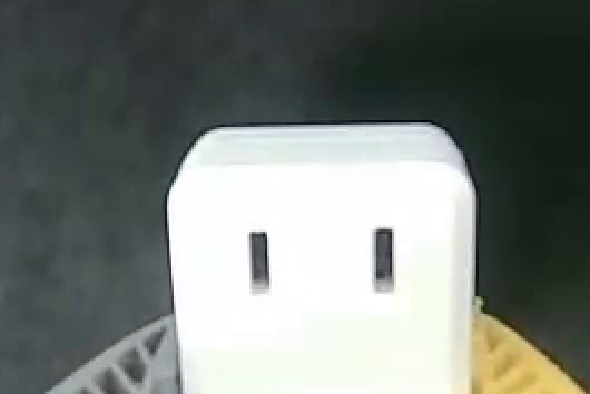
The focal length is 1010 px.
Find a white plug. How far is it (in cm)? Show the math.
Position in the image: (319, 239)
Opposite edges: (184, 376), (469, 370)
Apparent size = sqrt((469 - 184)**2 + (376 - 370)**2) = 285 px
Real size ~ 3.0 cm
Depth = focal length * real size / apparent size = 1010 * 3.0 / 285 = 10.6 cm
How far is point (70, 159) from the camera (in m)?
0.138
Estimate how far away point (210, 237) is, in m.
0.103
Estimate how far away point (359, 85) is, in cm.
12.5
